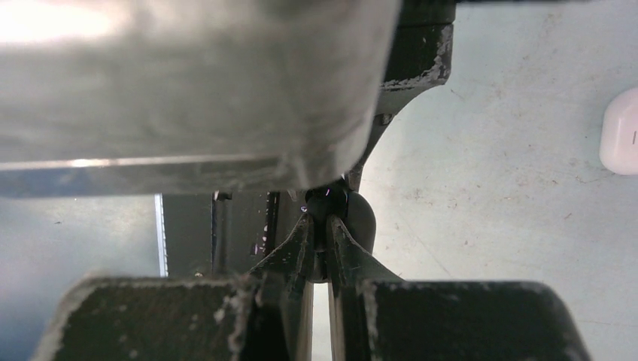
whether pixel <466, 220> is farther from the viewer than pixel <120, 201>
Return a boolean.

false

Quick one: depth of pixel <478, 69>? A rough figure will do. Tell me briefly.

Maybe 26 cm.

From the camera, how far is pixel <440, 225>? A rough figure will do. Tell me briefly.

Around 31 cm.

Please determine how far apart pixel <478, 69> and pixel <440, 225> are. A rough figure will do. Tell me briefly.

About 14 cm apart.

How far does pixel <538, 245> lie from the point of view of this shot? A rough figure will do. Tell me briefly.

It's about 31 cm away.

please estimate depth for pixel <603, 42>
A rough figure will do. Tell me briefly.

Maybe 24 cm.

how far is pixel <603, 42> from pixel <120, 201> in real life
A rough figure will do. Tell me briefly.

They're about 47 cm apart.

